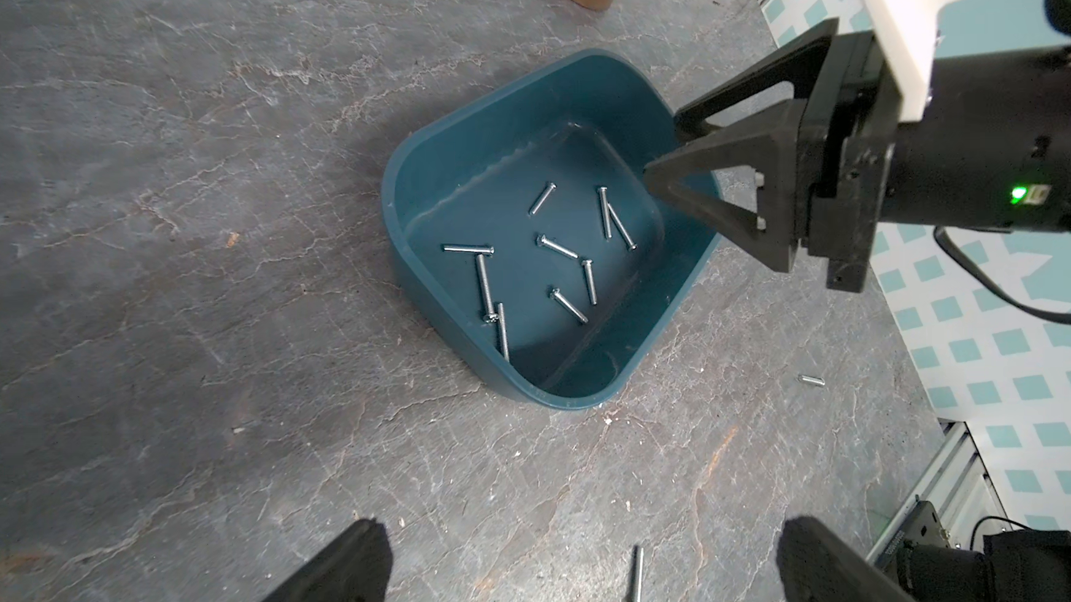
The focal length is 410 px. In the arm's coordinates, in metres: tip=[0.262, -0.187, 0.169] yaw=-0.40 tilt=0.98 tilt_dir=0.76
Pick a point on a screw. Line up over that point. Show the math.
Screw: at (554, 293)
Spot straight below the gripper: (430, 516)
Error right in the picture ≈ 0.065 m
Error up in the picture ≈ 0.134 m
Picture right, in the arm's axes = (cos(yaw), sin(yaw)) = (cos(-0.40), sin(-0.40)) = (0.921, -0.389)
Picture up, in the arm's axes = (-sin(yaw), cos(yaw)) = (0.389, 0.921)
Move = error right × picture right + error up × picture up = 0.065 × (0.921, -0.389) + 0.134 × (0.389, 0.921) = (0.112, 0.098) m
Goal = tip + move = (0.262, -0.187) + (0.112, 0.098) = (0.374, -0.089) m
Distance to move = √(0.112² + 0.098²) = 0.149 m
Lined up before the move (within 0.02 m)? 0.149 ≥ 0.02, so no
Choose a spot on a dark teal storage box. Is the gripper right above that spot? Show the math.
Dark teal storage box: at (575, 127)
Spot straight below the gripper: (430, 516)
Error right in the picture ≈ 0.078 m
Error up in the picture ≈ 0.280 m
Picture right, in the arm's axes = (cos(yaw), sin(yaw)) = (cos(-0.40), sin(-0.40)) = (0.921, -0.389)
Picture up, in the arm's axes = (-sin(yaw), cos(yaw)) = (0.389, 0.921)
Move = error right × picture right + error up × picture up = 0.078 × (0.921, -0.389) + 0.280 × (0.389, 0.921) = (0.181, 0.228) m
Goal = tip + move = (0.262, -0.187) + (0.181, 0.228) = (0.443, 0.041) m
Distance to move = √(0.181² + 0.228²) = 0.291 m
Lined up (within 0.02 m)? 0.291 ≥ 0.02, so no
